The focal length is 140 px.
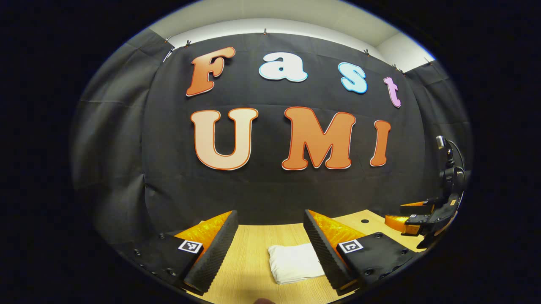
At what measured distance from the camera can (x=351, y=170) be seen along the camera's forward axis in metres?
0.56

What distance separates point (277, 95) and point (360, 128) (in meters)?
0.43

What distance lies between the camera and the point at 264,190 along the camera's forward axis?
52.8 centimetres

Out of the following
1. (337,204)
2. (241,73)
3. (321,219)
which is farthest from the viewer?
(337,204)

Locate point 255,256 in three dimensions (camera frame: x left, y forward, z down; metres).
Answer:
(0.054, 0.383, 0.454)

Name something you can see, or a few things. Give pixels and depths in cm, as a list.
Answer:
- wooden table [249,253]: 38.9 cm

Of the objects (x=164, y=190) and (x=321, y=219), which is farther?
(x=164, y=190)

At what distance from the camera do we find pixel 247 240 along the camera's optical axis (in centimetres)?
45.9

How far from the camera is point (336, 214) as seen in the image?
0.61 m

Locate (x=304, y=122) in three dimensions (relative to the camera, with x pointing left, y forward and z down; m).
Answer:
(-0.133, 0.496, -0.138)

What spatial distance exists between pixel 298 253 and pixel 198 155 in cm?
57.3

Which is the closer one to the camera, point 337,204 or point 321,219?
point 321,219

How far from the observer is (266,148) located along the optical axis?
1.652 feet

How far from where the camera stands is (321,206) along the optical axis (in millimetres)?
580

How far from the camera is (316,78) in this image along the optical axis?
0.47m

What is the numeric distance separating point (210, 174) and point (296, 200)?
0.39 m

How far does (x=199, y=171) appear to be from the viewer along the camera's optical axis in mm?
490

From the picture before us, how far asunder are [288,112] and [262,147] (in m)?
0.18
